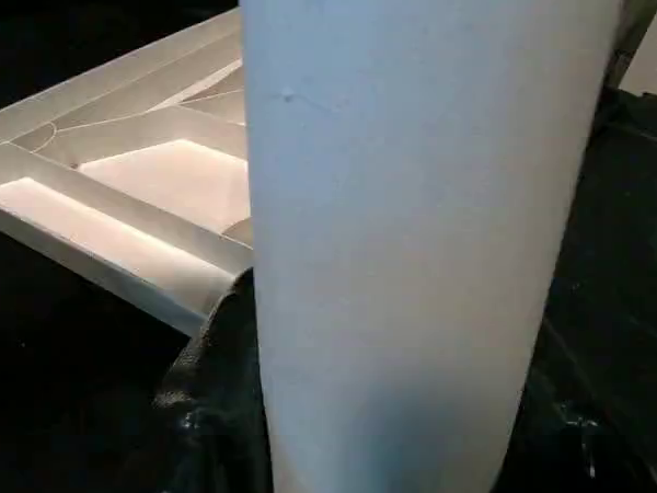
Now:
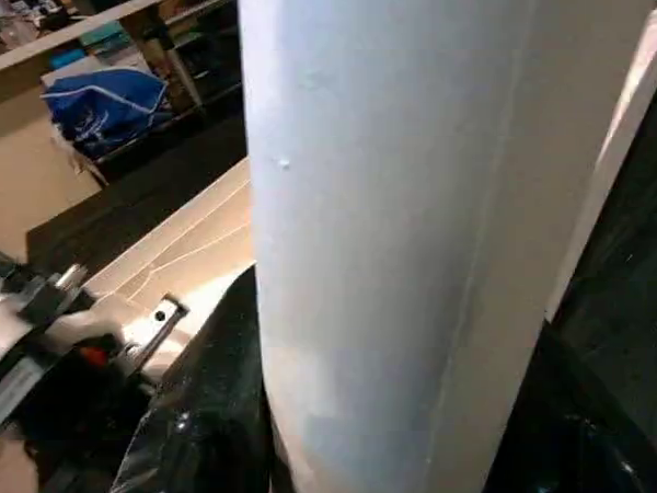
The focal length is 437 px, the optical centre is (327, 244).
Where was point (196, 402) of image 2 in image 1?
on the gripper
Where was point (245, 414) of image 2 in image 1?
on the gripper
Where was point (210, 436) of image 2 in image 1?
on the gripper
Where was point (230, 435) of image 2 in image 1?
on the gripper
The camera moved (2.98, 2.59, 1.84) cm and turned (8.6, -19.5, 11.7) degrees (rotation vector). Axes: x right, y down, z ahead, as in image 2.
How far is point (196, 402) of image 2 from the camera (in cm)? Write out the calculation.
In image 1: it moves with the camera, so can't triangulate
Estimated depth ≈ 6.5 cm
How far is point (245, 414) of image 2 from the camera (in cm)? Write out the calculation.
In image 1: it moves with the camera, so can't triangulate
Estimated depth ≈ 6.6 cm
